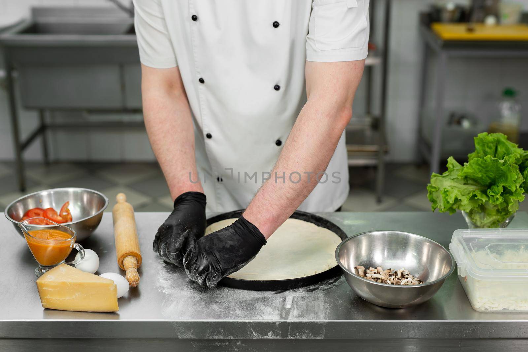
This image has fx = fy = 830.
What's the overall length of the wedge of hard cheese?

0.15 meters

Looking at this picture, how long is the black pizza pan?

0.27 meters

How long is the metal mixing bowl at pixel (394, 258) in reality?

0.23 meters

How long is the pizza dough at pixel (289, 251) in actual size?

0.28 meters

Any idea how far the metal mixing bowl at pixel (394, 258) is from the wooden rolling pin at pixel (126, 240)?

0.55 meters

For my lab report, what is the width of the black latex glove at pixel (223, 253)?

0.09 meters

How wide is the wooden rolling pin, for grasping purposes?

0.04 meters

